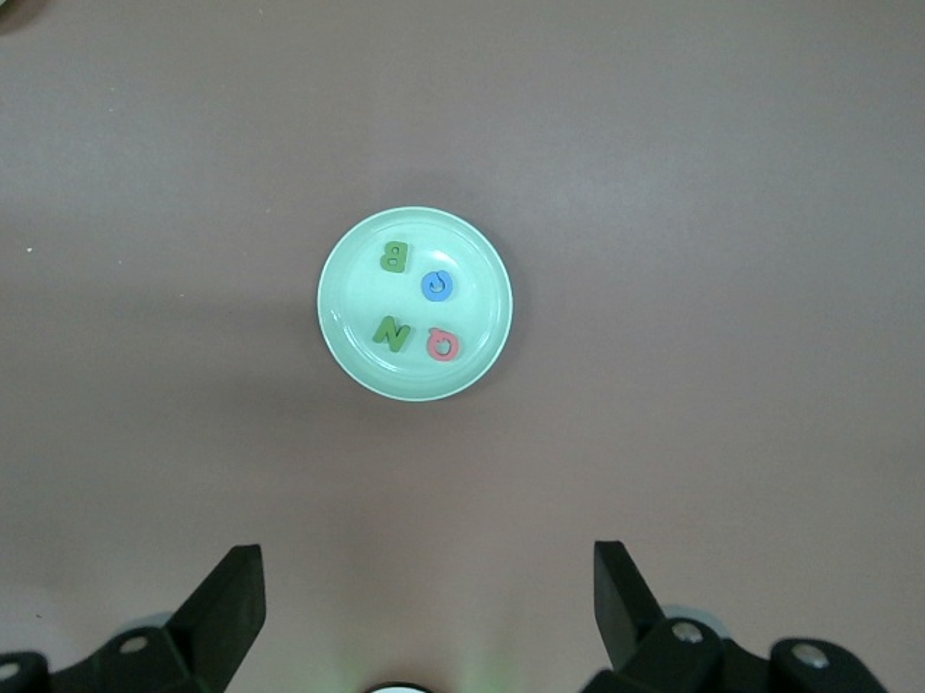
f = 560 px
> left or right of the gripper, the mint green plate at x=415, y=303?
Hmm, left.
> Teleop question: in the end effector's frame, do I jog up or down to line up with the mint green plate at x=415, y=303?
Go up.
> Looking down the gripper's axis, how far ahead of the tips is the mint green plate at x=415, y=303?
Close to 0.435 m.
